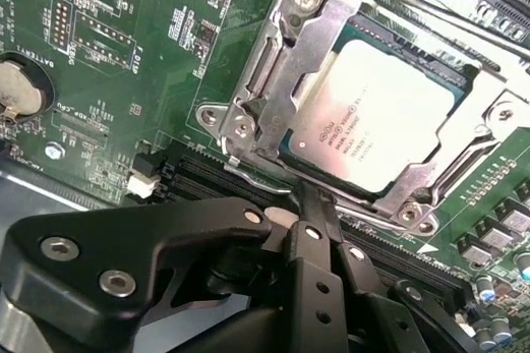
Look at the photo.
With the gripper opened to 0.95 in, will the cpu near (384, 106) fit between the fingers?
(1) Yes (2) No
(2)
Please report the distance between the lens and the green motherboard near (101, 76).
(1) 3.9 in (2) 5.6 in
(2)
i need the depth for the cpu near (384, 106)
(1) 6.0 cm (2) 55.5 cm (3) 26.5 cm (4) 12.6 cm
(4)
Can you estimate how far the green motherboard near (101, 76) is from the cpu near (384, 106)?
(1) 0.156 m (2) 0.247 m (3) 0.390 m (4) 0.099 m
(4)
